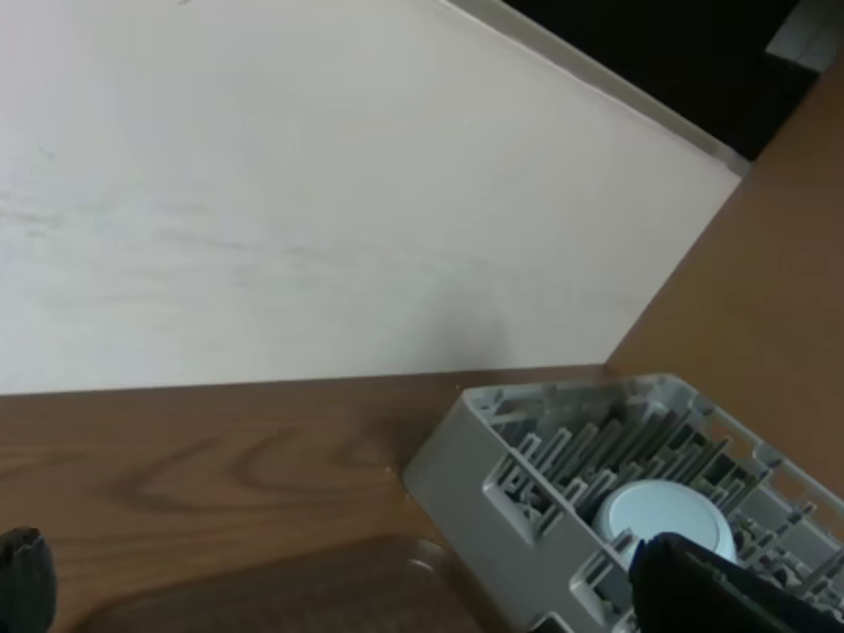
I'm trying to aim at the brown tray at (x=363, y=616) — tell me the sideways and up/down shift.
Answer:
0.013 metres to the right; 0.285 metres down
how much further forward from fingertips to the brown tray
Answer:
0.232 metres
